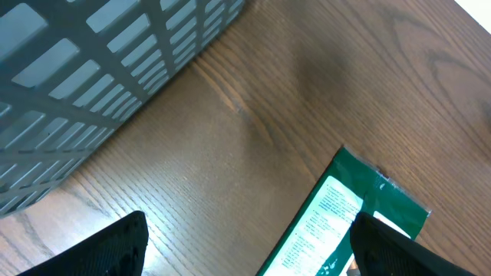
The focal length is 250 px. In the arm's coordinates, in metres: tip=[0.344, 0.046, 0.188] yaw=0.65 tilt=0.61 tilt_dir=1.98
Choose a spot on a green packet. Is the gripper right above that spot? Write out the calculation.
Green packet: pixel (354, 188)
Spot straight below the gripper: (218, 189)
Offset right in the image ≈ 0.163 m
Offset up in the image ≈ 0.002 m
Image right, in the arm's axes = (cos(yaw), sin(yaw)) = (cos(0.65), sin(0.65)) = (0.796, 0.605)
Image up, in the arm's axes = (-sin(yaw), cos(yaw)) = (-0.605, 0.796)
Move = offset right × image right + offset up × image up = 0.163 × (0.796, 0.605) + 0.002 × (-0.605, 0.796) = (0.129, 0.100) m
New position = tip + move = (0.344, 0.046) + (0.129, 0.100) = (0.473, 0.146) m
Length of the move = √(0.129² + 0.100²) = 0.163 m
Lined up (within 0.02 m)? 0.163 ≥ 0.02, so no
